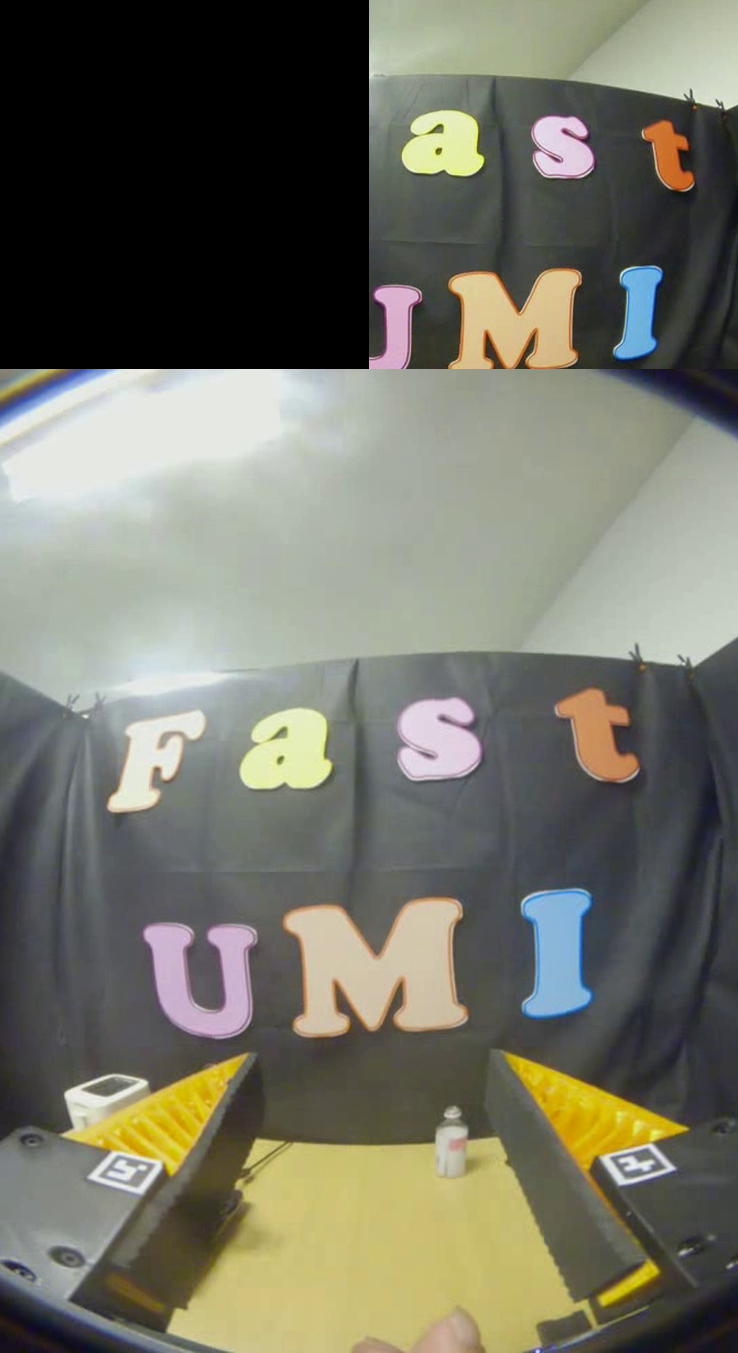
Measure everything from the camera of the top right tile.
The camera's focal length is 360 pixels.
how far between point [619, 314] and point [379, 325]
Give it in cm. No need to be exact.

~64 cm

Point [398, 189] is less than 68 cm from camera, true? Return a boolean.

false

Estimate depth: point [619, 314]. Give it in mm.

~914 mm

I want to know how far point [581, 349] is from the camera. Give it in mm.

~841 mm

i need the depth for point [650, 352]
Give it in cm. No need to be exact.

~91 cm

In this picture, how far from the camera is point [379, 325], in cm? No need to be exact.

~70 cm

